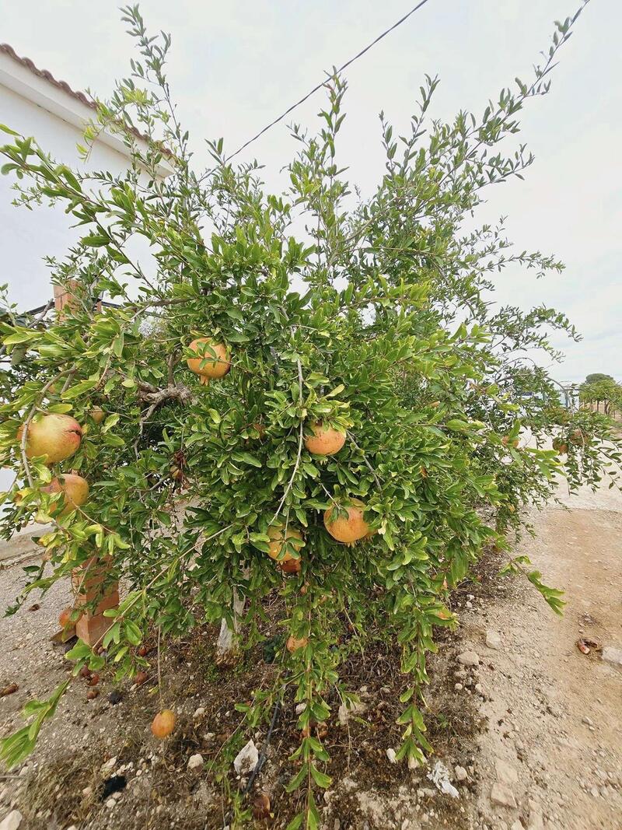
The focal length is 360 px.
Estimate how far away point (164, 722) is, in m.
1.423
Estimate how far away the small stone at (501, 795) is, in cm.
138.7
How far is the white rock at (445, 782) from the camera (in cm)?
144.6
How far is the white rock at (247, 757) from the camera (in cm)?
151.8
